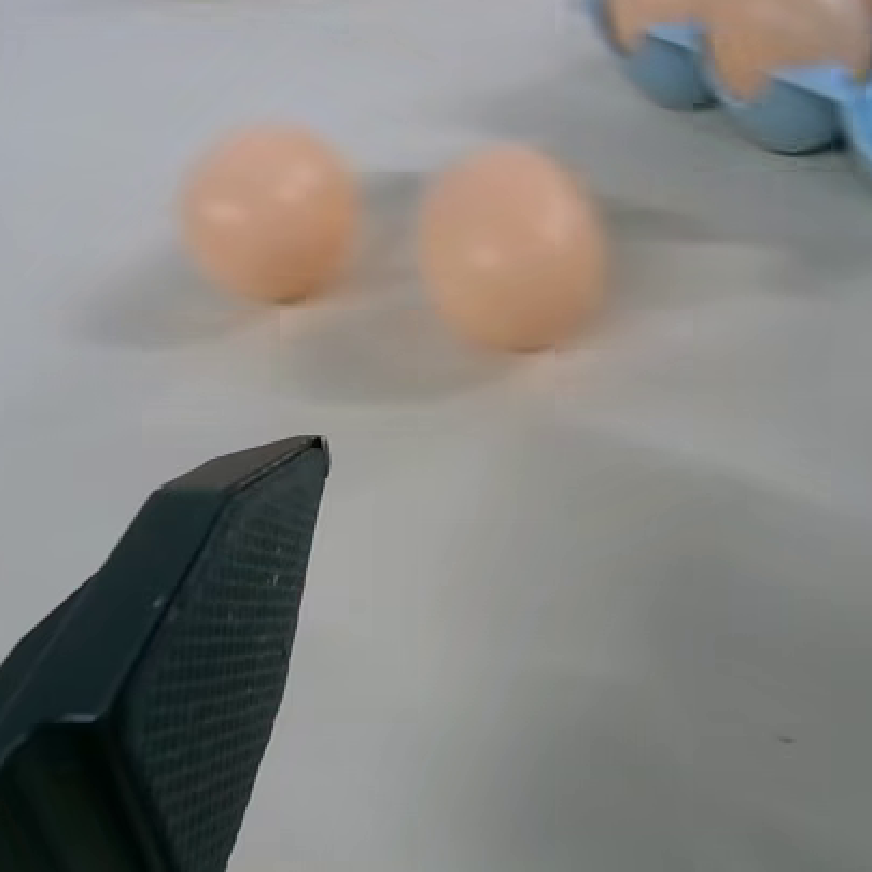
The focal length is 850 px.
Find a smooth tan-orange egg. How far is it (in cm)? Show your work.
Location: (786, 13)
Endpoints: (706, 35), (864, 4)
Apparent size = √((864 − 706)² + (35 − 4)²) = 161 px
Real size ≈ 3.7 cm
Depth = focal length × real size ÷ apparent size = 850 × 3.7 ÷ 161 = 19.5 cm
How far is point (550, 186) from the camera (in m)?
0.18
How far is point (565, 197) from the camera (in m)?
0.18
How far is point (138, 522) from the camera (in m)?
0.07
